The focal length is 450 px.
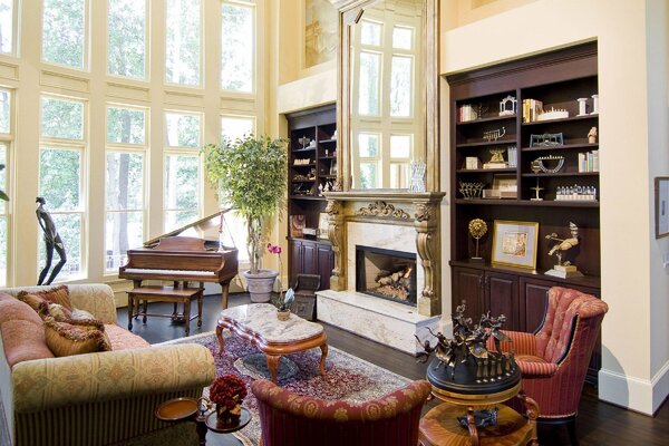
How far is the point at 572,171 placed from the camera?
14.6 feet

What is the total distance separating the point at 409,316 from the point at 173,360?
305cm

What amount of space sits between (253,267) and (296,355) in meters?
2.93

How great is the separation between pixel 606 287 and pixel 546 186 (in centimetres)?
133

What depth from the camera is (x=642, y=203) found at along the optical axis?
3514mm

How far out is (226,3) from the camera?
786cm

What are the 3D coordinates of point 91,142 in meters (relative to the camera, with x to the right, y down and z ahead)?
(-3.57, -1.19, 6.65)

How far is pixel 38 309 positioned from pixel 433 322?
377cm

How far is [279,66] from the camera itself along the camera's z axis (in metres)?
7.95

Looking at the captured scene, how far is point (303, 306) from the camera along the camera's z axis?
20.9 ft

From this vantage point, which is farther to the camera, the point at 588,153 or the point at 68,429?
the point at 588,153

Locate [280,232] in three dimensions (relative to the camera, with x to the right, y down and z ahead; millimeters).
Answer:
(-946, 166, 7906)

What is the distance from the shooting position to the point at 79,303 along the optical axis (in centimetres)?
432

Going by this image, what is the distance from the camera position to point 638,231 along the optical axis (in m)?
3.54

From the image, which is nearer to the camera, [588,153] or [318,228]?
[588,153]

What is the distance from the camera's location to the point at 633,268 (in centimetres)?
356

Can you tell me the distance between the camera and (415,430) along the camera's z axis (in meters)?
1.96

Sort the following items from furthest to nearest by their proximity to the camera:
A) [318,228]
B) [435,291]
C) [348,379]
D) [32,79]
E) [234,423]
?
[318,228] → [32,79] → [435,291] → [348,379] → [234,423]

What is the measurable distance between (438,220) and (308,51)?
4.56 m

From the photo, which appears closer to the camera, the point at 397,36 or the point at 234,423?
the point at 234,423

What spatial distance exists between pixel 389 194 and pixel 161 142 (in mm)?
4036

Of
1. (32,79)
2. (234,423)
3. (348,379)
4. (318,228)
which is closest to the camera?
(234,423)

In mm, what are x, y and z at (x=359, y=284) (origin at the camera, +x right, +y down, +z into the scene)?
(344, 848, 6188)
